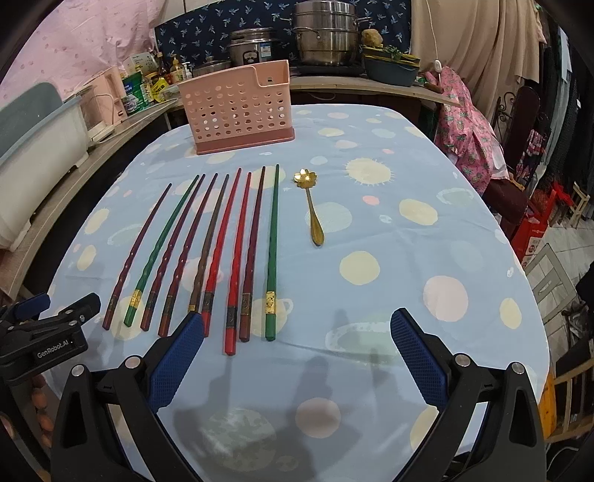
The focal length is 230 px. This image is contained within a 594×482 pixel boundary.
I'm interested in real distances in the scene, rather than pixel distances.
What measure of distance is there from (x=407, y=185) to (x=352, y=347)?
21.8 cm

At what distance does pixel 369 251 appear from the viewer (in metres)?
0.208

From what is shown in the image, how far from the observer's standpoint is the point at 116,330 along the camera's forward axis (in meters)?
0.168

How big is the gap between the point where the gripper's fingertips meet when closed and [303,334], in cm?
4.4

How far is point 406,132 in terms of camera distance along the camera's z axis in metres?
0.389

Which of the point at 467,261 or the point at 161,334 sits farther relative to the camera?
the point at 467,261

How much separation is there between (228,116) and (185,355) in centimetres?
36.7

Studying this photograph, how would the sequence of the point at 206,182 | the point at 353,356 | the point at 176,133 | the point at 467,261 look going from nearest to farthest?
the point at 353,356 → the point at 467,261 → the point at 206,182 → the point at 176,133

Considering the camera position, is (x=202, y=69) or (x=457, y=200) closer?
(x=457, y=200)

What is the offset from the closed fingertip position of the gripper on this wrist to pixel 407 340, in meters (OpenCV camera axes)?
(0.048, 0.005, -0.039)

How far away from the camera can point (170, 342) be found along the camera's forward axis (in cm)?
7.9

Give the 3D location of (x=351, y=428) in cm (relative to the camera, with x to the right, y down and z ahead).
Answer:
(3.5, 11.9, 11.6)

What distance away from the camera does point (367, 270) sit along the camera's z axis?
196mm

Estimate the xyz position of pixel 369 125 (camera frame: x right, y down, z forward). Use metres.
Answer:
(0.146, -0.252, 0.405)

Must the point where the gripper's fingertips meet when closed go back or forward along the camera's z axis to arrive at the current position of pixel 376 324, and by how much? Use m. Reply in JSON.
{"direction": "forward", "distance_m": 0.034}

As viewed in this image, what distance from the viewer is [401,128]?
40.1 cm

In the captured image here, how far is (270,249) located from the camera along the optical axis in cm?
21.5

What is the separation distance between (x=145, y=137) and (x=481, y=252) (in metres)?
0.892

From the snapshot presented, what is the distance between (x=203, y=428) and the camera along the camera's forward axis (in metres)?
0.117

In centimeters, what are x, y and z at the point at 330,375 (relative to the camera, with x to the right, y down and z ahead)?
(2.2, 8.8, 14.2)

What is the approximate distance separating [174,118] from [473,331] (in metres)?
1.067

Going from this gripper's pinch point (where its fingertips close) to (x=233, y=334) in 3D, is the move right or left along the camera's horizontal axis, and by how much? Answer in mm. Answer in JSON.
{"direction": "left", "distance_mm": 51}

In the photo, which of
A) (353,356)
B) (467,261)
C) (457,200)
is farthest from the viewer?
(457,200)

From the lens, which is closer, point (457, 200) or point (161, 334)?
point (161, 334)

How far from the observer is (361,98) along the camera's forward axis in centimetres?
70.4

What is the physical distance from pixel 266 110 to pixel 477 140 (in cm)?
92.1

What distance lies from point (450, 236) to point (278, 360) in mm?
211
